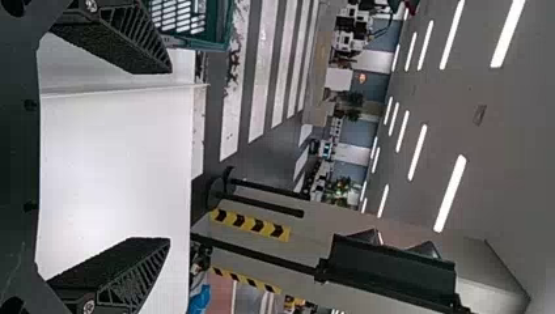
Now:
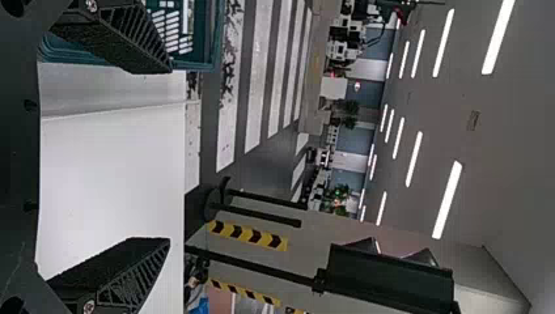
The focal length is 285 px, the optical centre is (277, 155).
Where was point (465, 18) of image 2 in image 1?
[475, 9]
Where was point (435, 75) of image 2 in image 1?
[442, 67]
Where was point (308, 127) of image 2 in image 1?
[312, 118]
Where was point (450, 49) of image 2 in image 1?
[459, 41]
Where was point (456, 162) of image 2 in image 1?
[460, 157]
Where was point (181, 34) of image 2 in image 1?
[192, 13]
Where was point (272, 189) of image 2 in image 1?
[274, 179]
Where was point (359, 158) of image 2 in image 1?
[361, 151]
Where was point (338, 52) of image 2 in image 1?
[344, 43]
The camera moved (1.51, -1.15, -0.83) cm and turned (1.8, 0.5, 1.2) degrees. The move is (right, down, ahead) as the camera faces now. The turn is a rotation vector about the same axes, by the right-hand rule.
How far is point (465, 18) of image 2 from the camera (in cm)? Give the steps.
Same point in image 1: (475, 9)
Lens distortion: small
With the camera's turn undone = (475, 9) rotated by (-1.8, -0.5, -1.2) degrees = (465, 17)
Parallax in y = 17 - 18 = -1 px, too small to triangulate
Depth ≈ 466.3 cm
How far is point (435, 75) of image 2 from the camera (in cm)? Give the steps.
Same point in image 1: (442, 67)
Lens distortion: small
With the camera's turn undone = (442, 67) rotated by (-1.8, -0.5, -1.2) degrees = (435, 74)
Parallax in y = 74 - 75 = -1 px, too small to triangulate
Depth ≈ 575.1 cm
